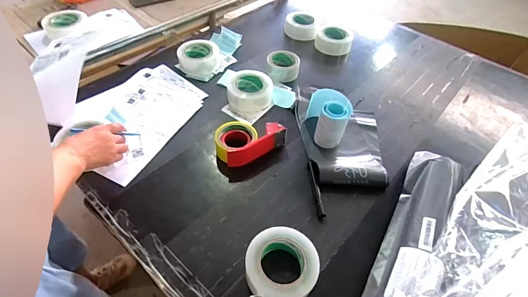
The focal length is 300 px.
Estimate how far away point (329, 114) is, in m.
0.681
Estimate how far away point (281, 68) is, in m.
0.892
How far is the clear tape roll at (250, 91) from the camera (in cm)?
83.7
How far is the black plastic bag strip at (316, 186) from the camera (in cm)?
65.4
